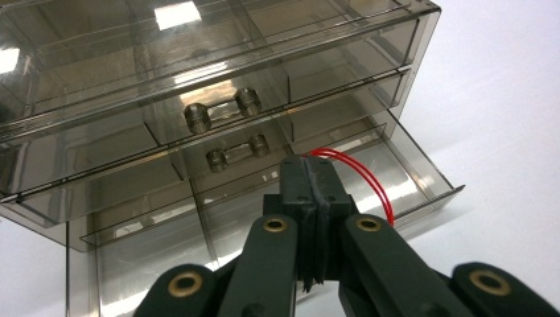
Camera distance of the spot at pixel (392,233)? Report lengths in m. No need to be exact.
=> 0.07 metres
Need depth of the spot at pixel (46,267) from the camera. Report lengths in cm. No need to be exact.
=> 18 centimetres
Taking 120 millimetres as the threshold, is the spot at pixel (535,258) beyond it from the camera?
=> Yes
